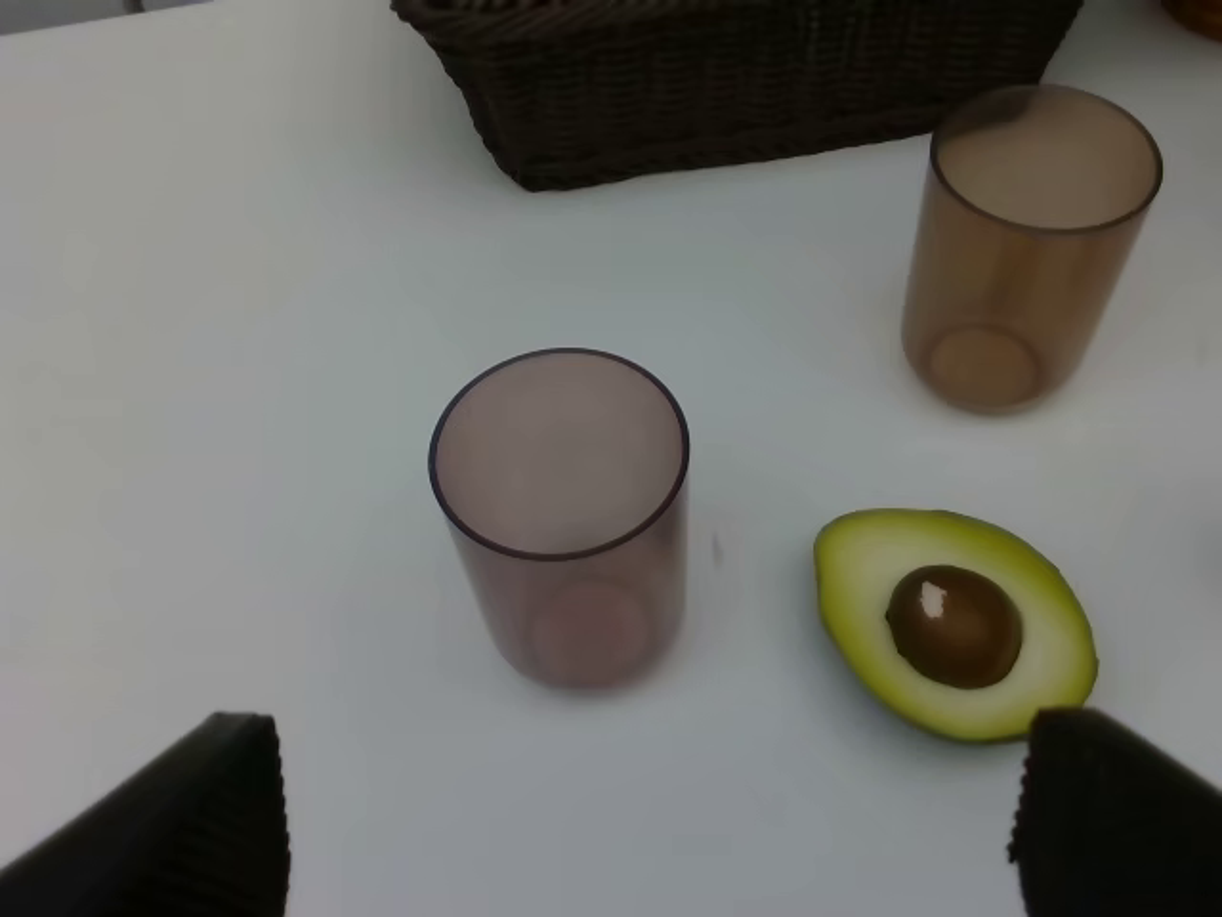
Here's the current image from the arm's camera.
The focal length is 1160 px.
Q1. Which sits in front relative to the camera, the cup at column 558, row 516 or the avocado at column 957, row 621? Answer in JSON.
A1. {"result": "avocado"}

